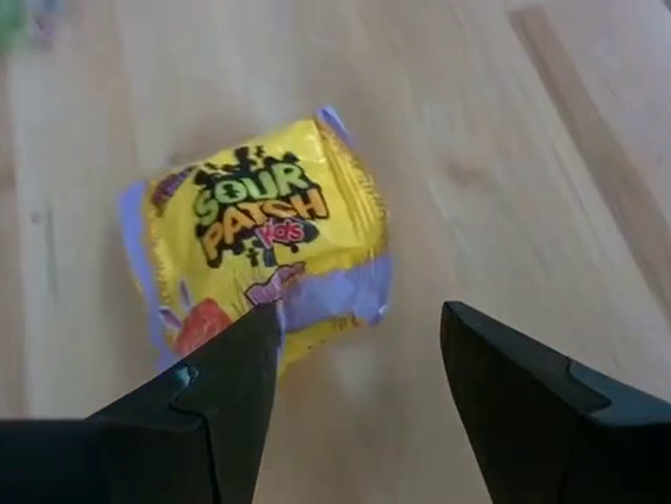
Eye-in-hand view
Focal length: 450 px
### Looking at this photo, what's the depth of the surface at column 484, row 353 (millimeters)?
roughly 88 mm

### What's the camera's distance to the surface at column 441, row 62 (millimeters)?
roughly 148 mm

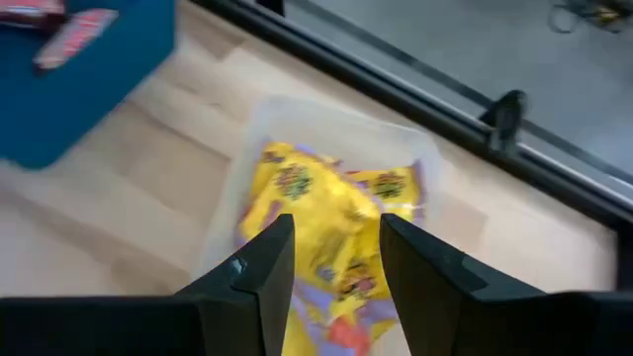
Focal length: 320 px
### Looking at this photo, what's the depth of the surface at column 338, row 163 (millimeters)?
roughly 234 mm

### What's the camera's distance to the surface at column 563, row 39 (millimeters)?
roughly 1913 mm

